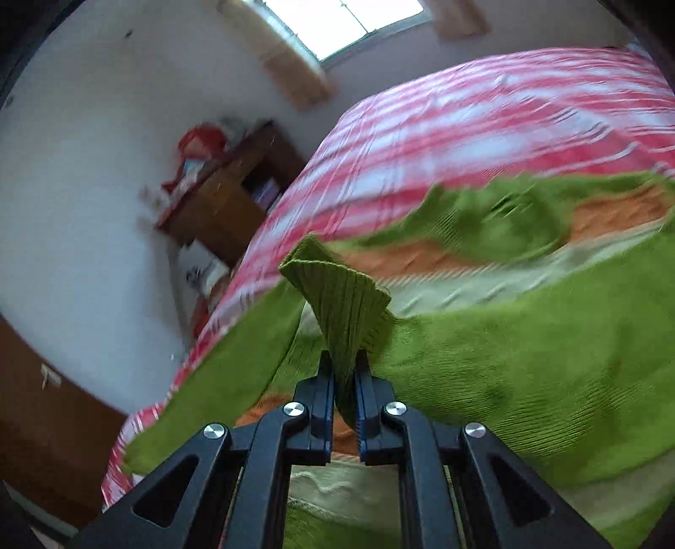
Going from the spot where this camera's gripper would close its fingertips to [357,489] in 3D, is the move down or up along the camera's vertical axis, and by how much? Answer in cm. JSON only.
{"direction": "down", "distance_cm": 9.3}

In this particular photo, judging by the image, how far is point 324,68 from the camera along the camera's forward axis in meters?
1.418

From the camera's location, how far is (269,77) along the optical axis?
1.508m

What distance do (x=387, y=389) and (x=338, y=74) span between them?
213.3 centimetres

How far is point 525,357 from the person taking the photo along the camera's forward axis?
95 mm

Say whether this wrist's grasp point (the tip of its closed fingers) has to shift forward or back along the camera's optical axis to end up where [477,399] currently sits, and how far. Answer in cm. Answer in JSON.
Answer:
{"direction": "back", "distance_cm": 2.9}

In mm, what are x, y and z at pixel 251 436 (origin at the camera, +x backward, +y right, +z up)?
(-66, -26, -44)

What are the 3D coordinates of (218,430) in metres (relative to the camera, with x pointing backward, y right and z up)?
(-0.063, -0.036, -0.041)

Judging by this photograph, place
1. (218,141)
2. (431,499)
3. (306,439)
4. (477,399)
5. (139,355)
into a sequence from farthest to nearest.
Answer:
1. (218,141)
2. (139,355)
3. (477,399)
4. (306,439)
5. (431,499)

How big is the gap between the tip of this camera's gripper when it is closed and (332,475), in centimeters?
9.3

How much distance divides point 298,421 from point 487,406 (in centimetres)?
8.5

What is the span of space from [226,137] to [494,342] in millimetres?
2380

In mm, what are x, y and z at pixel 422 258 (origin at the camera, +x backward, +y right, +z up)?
(-172, 58, 22)

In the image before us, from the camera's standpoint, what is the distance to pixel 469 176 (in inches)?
7.89

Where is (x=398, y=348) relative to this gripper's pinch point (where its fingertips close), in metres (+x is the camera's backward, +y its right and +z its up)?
(-0.009, 0.031, 0.005)

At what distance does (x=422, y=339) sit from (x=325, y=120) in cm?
216.4

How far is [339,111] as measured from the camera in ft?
5.577

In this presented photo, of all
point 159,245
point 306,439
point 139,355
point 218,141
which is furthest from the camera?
point 218,141

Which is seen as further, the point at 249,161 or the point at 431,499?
the point at 249,161

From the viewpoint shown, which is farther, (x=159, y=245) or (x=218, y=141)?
(x=218, y=141)

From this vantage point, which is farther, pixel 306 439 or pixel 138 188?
pixel 138 188

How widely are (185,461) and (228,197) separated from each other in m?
1.630

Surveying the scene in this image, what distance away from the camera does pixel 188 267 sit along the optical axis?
1.581 meters

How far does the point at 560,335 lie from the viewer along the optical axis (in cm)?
8.8

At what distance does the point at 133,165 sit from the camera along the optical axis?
131.1 cm

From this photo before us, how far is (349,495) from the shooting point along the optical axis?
0.131 metres

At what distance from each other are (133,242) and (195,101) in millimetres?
1508
